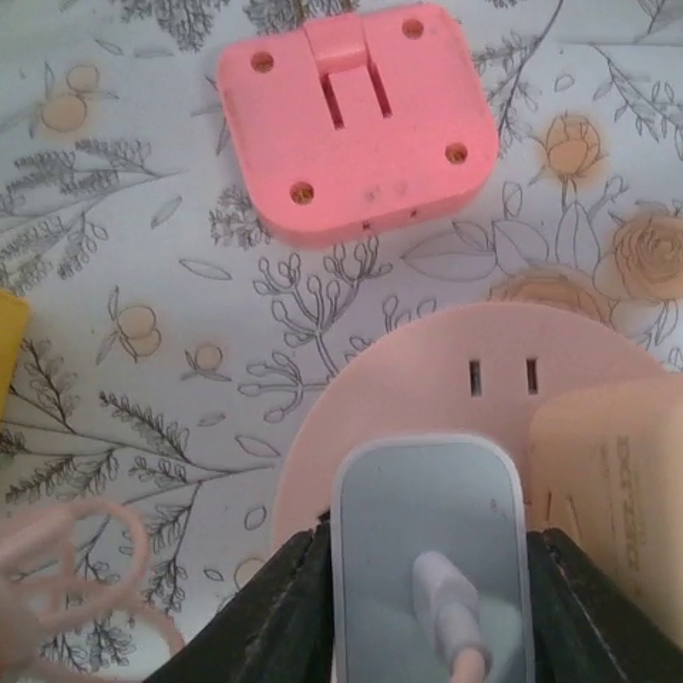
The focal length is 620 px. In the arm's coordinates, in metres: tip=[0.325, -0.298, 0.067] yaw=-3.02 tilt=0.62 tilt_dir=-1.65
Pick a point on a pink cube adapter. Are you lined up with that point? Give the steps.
Pink cube adapter: at (353, 96)
Where the gripper would land if it went straight down: (428, 562)
Gap right in the image ≈ -0.012 m
Gap up in the image ≈ 0.105 m
Image right, in the arm's axes = (cos(yaw), sin(yaw)) = (cos(-3.02), sin(-3.02)) = (-0.993, -0.121)
Image up, in the arm's axes = (-sin(yaw), cos(yaw)) = (0.121, -0.993)
Move = gap right × image right + gap up × image up = -0.012 × (-0.993, -0.121) + 0.105 × (0.121, -0.993) = (0.025, -0.103) m
New position = tip + move = (0.325, -0.298) + (0.025, -0.103) = (0.350, -0.401) m
Length of the move = √(0.025² + (-0.103)²) = 0.106 m
Lined up (within 0.02 m)? 0.106 ≥ 0.02, so no
